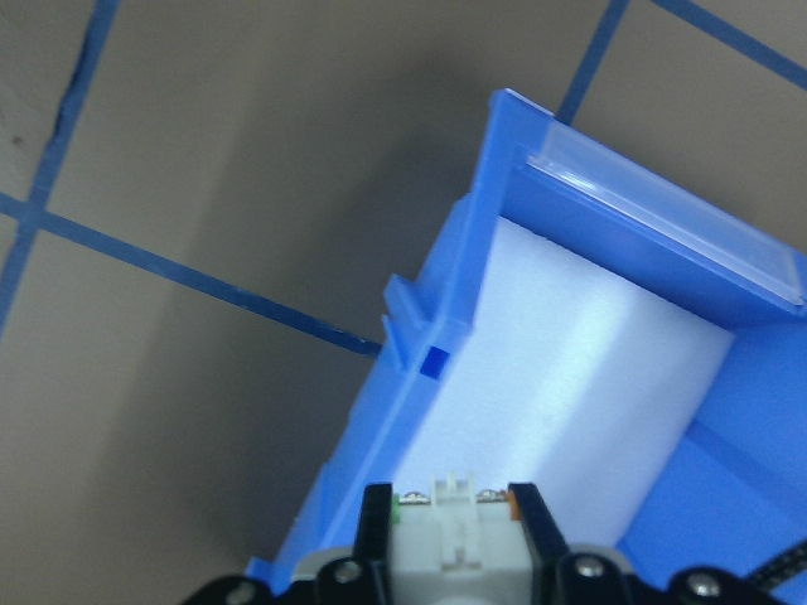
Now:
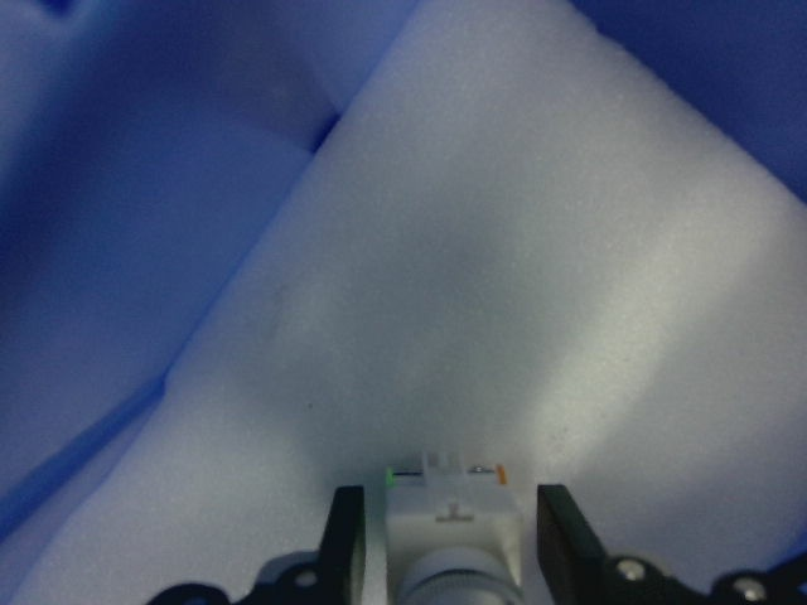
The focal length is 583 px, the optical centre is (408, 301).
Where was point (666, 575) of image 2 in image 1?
on the gripper
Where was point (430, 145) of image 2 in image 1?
hidden
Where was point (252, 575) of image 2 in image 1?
on the gripper
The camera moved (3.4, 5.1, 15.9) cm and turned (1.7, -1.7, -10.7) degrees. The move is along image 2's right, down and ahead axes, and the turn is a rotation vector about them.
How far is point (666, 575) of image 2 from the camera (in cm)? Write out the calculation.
In image 1: it moves with the camera, so can't triangulate
Depth ≈ 12.2 cm
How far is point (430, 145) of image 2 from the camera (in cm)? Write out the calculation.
In image 1: hidden, so can't triangulate
Depth ≈ 17.0 cm
